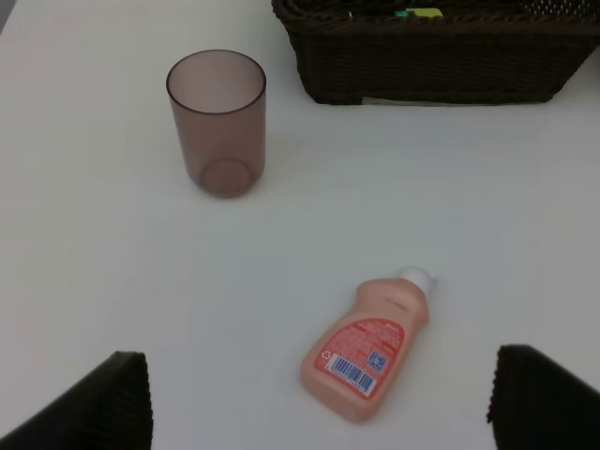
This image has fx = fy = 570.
<question>Actual length of the cup, please.
[A] 18.9 cm
[B] 6.6 cm
[C] 11.2 cm</question>
<answer>[C] 11.2 cm</answer>
<question>What's the distance to the pink bottle from the camera position?
[A] 76.1 cm
[B] 36.3 cm
[C] 52.5 cm</question>
<answer>[B] 36.3 cm</answer>
<question>Compute the depth of the cup in camera coordinates.
[A] 38.3 cm
[B] 67.3 cm</question>
<answer>[A] 38.3 cm</answer>
<question>How far is the pink bottle near [368, 345] from the cup near [217, 121]?
[A] 9.7 cm
[B] 5.2 cm
[C] 17.9 cm
[D] 33.0 cm</question>
<answer>[C] 17.9 cm</answer>
